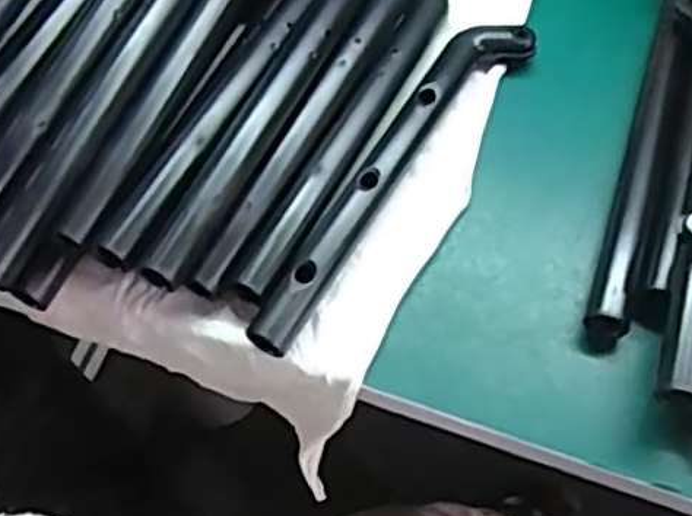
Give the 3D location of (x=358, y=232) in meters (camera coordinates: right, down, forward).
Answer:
(0.007, -0.013, 0.464)

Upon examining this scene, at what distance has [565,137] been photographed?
51.2 cm

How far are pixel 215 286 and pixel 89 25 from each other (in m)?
0.153

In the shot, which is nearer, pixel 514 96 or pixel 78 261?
pixel 78 261

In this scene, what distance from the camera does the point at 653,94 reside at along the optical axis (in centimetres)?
50.1

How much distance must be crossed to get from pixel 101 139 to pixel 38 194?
0.044m

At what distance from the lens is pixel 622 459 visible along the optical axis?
434 mm

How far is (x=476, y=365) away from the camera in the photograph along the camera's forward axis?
0.445 meters

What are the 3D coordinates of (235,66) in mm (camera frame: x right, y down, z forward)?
(-61, -106, 491)

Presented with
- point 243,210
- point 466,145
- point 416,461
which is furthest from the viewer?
point 416,461

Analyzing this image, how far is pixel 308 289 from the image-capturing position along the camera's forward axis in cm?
44.3

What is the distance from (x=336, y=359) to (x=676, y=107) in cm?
23.0

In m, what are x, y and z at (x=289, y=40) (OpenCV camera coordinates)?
(-0.031, -0.121, 0.494)

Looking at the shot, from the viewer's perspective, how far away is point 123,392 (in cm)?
112.5

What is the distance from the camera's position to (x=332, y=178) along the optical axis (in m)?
0.477

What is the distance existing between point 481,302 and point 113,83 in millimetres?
222

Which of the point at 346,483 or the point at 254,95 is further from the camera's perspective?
the point at 346,483

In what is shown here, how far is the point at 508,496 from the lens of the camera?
1.099 meters

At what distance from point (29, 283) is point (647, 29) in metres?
0.388

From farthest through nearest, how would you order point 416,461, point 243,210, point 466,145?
point 416,461 > point 466,145 > point 243,210

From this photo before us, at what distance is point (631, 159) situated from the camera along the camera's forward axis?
19.22 inches

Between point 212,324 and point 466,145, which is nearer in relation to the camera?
point 212,324

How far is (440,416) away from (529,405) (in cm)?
4.5
